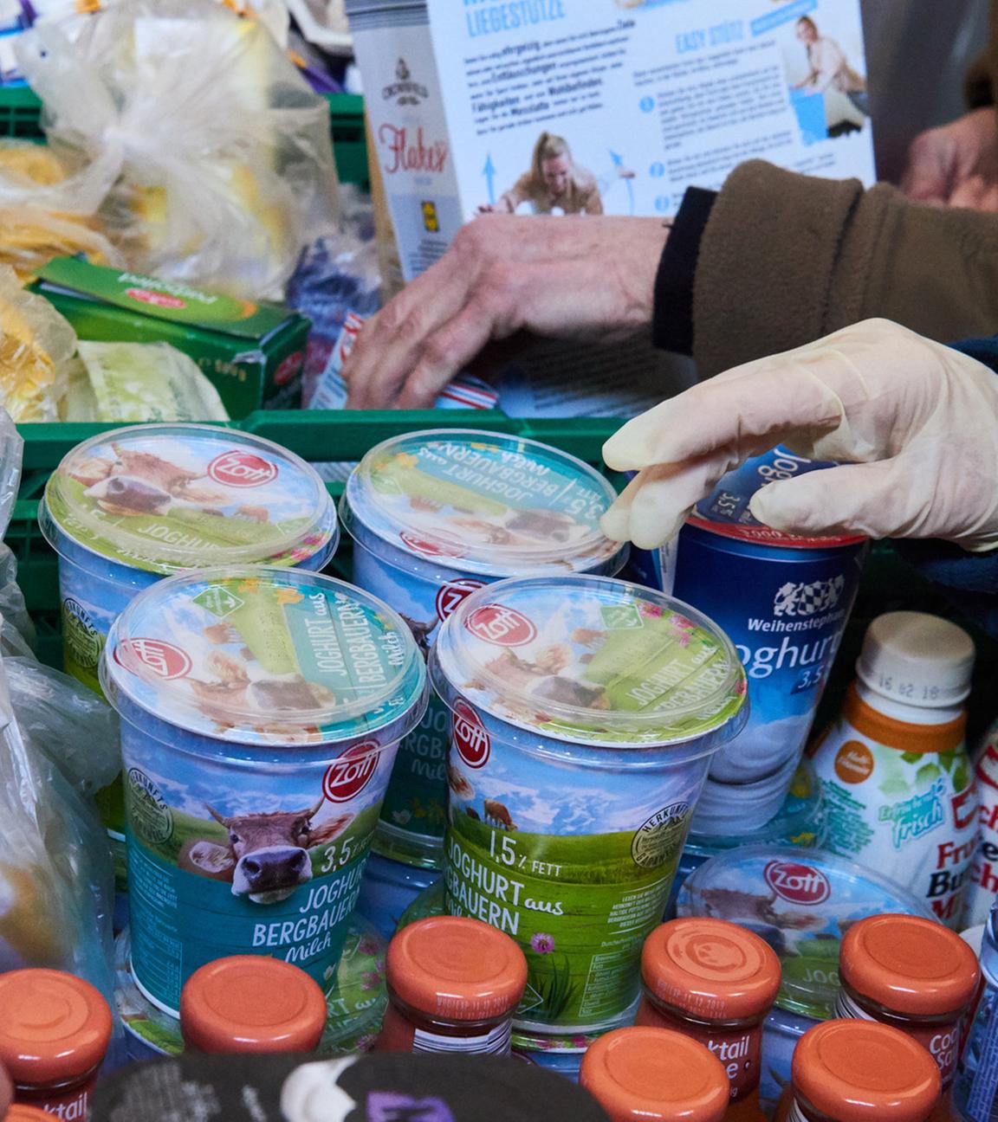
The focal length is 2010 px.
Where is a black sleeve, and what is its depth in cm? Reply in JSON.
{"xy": [680, 274], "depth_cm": 88.5}
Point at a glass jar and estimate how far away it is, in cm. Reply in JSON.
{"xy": [910, 984], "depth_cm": 61.4}
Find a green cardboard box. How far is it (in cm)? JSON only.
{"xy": [191, 326], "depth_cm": 87.8}
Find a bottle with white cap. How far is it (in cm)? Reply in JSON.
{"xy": [905, 760], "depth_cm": 75.0}
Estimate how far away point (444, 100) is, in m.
0.884
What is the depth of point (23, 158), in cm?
99.4
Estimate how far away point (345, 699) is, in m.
0.626
